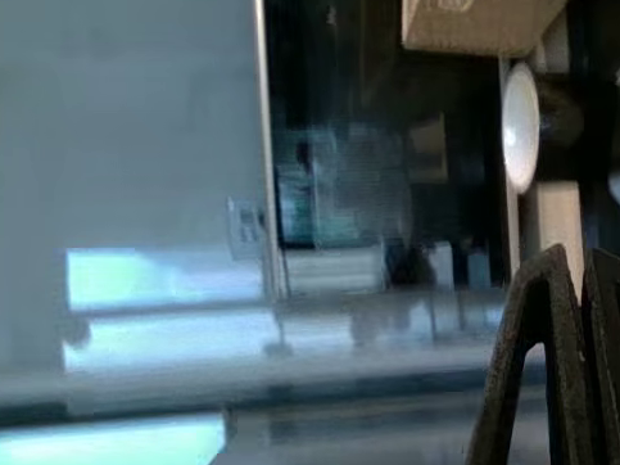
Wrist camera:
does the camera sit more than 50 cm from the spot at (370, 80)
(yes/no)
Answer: Yes
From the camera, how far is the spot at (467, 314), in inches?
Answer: 39.1 in
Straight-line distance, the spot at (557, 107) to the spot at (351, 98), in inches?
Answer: 15.6 in
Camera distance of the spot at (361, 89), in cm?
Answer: 100.2 cm
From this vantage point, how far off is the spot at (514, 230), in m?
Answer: 0.991 m
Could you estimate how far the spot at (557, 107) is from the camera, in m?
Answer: 0.640 m
